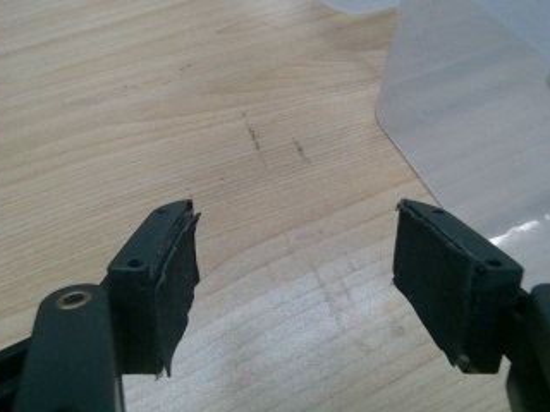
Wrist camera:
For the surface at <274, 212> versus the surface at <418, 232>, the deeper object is the surface at <274, 212>.
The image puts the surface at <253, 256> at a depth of 6.8 inches.
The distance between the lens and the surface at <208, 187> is 7.6 inches.
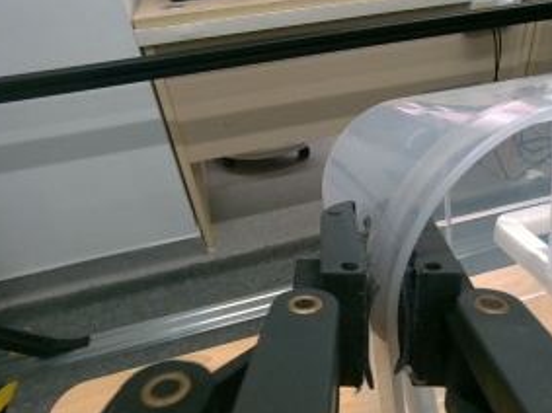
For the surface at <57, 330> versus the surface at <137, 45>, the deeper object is the surface at <57, 330>.
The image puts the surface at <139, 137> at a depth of 48.2 inches.
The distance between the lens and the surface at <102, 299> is 53.5 inches.
